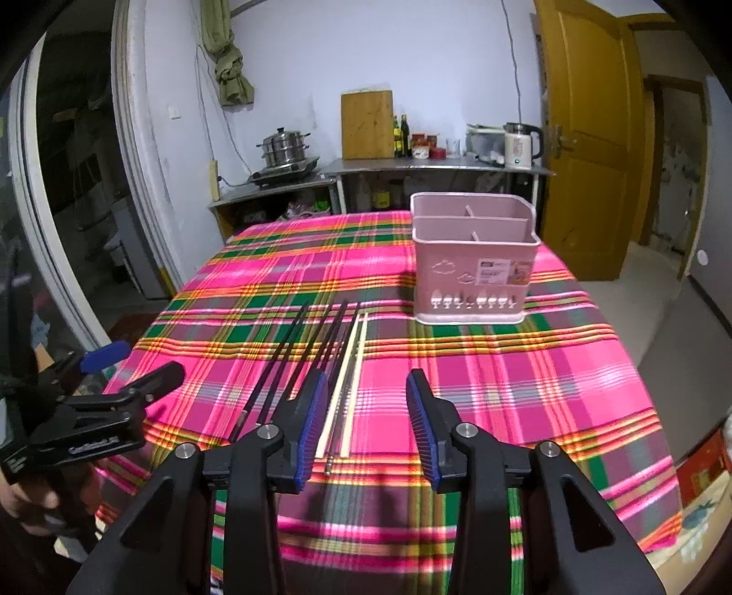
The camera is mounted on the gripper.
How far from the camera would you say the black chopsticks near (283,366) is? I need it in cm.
Roughly 31.4cm.
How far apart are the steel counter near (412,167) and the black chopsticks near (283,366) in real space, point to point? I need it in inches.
Roughly 46.4in.
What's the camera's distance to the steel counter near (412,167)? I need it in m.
Roughly 1.189m.
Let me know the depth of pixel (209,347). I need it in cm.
Roughly 35.5cm.
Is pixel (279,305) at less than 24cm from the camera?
No.
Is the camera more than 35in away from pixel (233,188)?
Yes.
